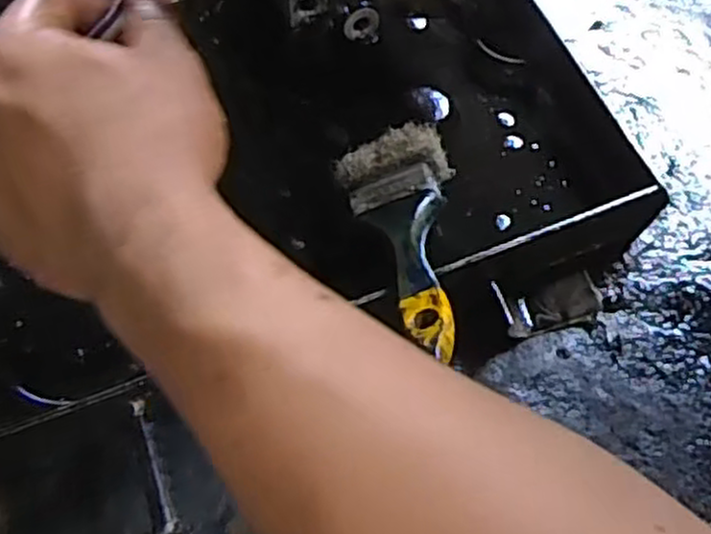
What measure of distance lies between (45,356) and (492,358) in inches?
9.25

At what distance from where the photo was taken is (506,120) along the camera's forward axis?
468 millimetres

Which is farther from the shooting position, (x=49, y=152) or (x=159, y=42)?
(x=159, y=42)

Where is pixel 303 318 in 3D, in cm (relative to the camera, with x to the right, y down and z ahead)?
(-1.4, 1.4, 21.1)

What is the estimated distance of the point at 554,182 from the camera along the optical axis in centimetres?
44.5

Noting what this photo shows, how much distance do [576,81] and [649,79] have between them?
0.282 feet

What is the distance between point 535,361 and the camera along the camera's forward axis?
1.342 ft

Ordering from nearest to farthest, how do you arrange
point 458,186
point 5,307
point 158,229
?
point 158,229 < point 5,307 < point 458,186

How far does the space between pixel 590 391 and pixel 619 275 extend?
7.4cm

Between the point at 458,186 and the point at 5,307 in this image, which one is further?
the point at 458,186

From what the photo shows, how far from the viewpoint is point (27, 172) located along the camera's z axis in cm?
25.2

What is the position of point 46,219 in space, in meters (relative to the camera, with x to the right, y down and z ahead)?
(-0.101, -0.016, 0.251)

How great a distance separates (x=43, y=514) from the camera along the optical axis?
1.225 feet

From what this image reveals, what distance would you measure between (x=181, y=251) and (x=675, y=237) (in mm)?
328

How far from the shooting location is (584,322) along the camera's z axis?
419mm

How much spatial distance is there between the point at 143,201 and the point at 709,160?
378 millimetres

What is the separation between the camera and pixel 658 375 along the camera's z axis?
16.03 inches

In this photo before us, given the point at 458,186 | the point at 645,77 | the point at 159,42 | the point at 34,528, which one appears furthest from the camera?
the point at 645,77

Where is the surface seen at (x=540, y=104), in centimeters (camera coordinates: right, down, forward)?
(11.5, -10.1, 47.2)

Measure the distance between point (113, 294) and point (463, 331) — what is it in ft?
0.750

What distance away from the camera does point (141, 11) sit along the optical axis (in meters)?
0.301

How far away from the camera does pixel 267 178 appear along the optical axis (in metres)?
0.445

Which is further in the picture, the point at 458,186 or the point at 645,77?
the point at 645,77
